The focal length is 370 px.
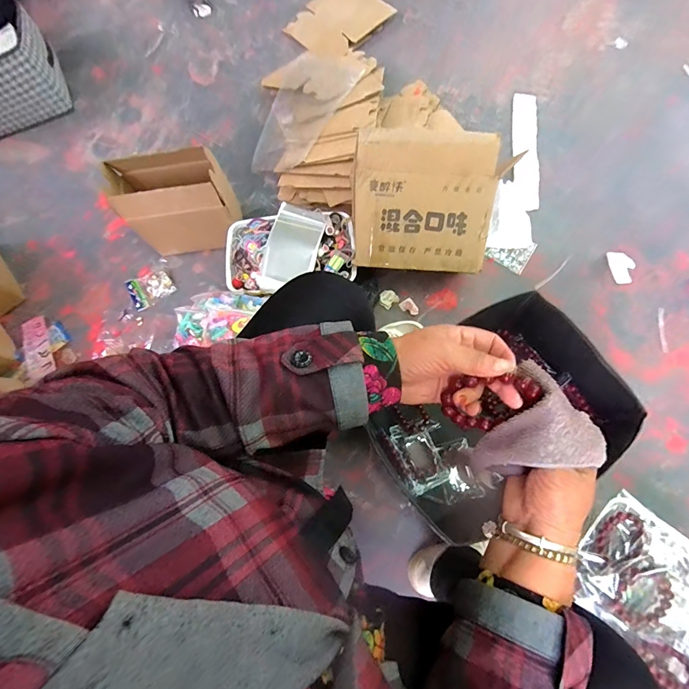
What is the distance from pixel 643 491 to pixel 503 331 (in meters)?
0.428

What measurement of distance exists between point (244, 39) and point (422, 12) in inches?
23.12

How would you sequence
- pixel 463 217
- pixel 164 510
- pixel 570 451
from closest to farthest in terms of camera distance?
pixel 164 510 < pixel 570 451 < pixel 463 217

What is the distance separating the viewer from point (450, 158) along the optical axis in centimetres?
72.0

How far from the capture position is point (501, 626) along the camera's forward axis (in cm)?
27.8

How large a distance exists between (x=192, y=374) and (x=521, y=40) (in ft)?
4.674

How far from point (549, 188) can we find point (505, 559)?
0.985 metres

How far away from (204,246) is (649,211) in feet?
3.861

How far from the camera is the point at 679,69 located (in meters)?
1.096

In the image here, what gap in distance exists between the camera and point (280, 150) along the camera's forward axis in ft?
3.215

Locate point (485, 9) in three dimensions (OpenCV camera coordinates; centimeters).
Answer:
(46.0, -109.4, 119.6)

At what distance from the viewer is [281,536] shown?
0.855 ft

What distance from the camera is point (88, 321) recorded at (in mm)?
957

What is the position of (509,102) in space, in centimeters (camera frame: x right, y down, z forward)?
(47.6, -69.9, 105.5)

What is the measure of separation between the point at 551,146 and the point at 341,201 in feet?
2.046

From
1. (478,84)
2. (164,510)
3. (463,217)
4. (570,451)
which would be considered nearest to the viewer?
(164,510)

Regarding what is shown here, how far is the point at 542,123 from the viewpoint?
1.036 meters

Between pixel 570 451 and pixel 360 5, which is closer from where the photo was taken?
pixel 570 451

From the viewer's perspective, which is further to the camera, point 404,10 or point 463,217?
point 404,10

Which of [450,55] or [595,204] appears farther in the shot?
[450,55]

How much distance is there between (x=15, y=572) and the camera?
0.155 m

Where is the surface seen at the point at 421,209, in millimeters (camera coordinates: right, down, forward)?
(157, -277, 752)

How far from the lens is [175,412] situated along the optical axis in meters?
0.303
